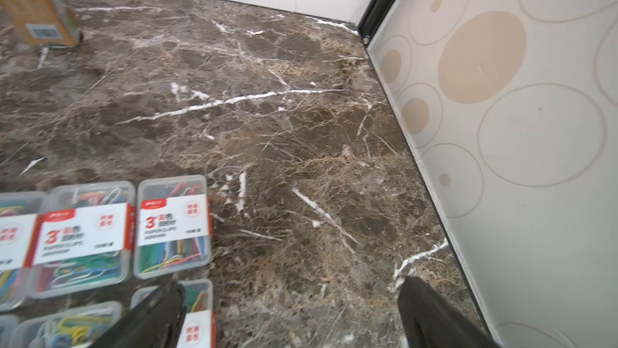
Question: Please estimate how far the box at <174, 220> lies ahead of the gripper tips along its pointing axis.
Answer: 8cm

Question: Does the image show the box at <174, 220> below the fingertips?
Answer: no

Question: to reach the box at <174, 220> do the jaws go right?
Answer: no

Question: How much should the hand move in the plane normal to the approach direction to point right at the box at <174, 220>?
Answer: 9cm to the left and 3cm down

